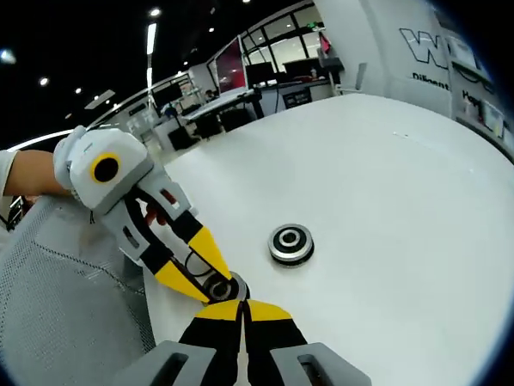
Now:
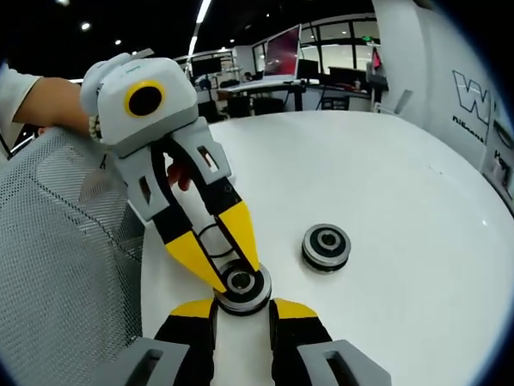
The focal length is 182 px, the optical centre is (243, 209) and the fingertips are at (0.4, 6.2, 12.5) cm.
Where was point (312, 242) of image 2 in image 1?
[275, 244]
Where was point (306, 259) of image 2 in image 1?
[274, 258]
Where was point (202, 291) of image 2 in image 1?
[194, 304]
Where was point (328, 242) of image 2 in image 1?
[290, 240]
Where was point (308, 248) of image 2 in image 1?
[272, 249]
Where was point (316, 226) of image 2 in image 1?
[277, 229]
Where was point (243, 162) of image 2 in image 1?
[213, 186]
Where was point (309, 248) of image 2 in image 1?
[273, 250]
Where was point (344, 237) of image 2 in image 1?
[304, 232]
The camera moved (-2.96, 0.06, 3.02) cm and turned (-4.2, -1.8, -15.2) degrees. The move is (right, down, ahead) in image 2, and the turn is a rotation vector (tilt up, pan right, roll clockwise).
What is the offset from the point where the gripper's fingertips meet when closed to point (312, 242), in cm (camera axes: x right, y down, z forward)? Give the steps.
Same point in image 1: (275, 244)
Lens distortion: too large to triangulate
Depth: about 13.8 cm
Right of the camera: about 5.6 cm
Down from the camera: about 2.7 cm
From the fingertips = (right, down, depth) - fingertips = (5.6, 2.7, 13.8) - (0.4, 6.2, 12.5) = (5.2, -3.5, 1.3) cm
Would the fingertips close on that exact spot? no
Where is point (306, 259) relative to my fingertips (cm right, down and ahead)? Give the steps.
Same point in image 1: (274, 258)
Lens distortion: too large to triangulate
Depth: about 13.7 cm
Right of the camera: about 5.1 cm
Down from the camera: about 4.0 cm
From the fingertips = (right, down, depth) - fingertips = (5.1, 4.0, 13.7) - (0.4, 6.2, 12.5) = (4.7, -2.2, 1.2) cm
Would the fingertips close on that exact spot? no
